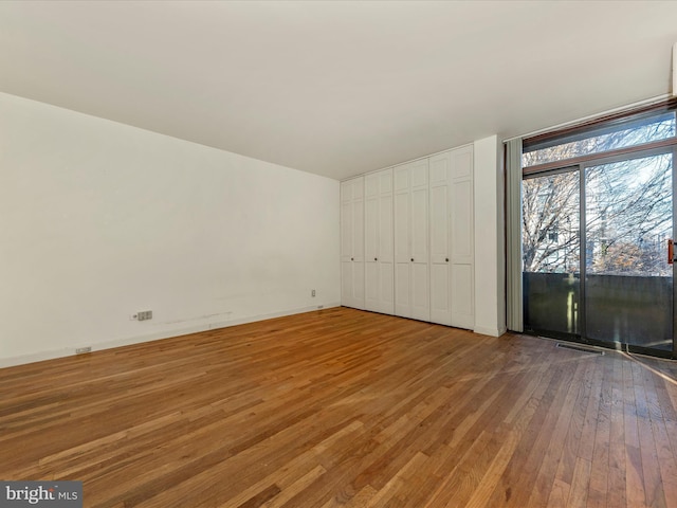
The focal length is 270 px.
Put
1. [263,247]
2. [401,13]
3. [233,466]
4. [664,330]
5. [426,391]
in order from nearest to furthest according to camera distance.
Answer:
[233,466] → [401,13] → [426,391] → [664,330] → [263,247]

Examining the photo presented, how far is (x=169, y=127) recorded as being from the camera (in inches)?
137

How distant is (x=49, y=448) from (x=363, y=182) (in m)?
5.27

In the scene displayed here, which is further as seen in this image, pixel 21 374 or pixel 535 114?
pixel 535 114

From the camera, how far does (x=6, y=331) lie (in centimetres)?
275

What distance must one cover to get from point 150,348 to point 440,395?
11.0 ft

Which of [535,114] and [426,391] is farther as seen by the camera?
[535,114]

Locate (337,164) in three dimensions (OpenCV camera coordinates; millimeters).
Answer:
(-10, -1667, 4980)

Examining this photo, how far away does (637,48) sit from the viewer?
212cm

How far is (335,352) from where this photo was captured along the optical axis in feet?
10.2

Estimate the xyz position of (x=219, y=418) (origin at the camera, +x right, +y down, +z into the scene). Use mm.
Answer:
(-833, 1151, 1868)

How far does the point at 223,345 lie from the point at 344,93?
128 inches

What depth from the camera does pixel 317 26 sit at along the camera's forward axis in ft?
6.25

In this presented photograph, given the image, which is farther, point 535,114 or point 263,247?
point 263,247

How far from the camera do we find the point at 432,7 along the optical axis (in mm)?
1761

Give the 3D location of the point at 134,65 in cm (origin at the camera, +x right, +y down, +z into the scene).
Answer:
(-175, -163, 230)

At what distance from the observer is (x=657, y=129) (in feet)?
9.56

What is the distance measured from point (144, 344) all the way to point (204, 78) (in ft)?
10.6

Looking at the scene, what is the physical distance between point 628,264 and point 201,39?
191 inches

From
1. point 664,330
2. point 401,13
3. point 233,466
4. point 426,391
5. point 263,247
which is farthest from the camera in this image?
point 263,247

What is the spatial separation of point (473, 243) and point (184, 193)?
4307 millimetres

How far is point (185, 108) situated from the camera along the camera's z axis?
9.90 ft

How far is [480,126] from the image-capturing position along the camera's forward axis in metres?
3.41
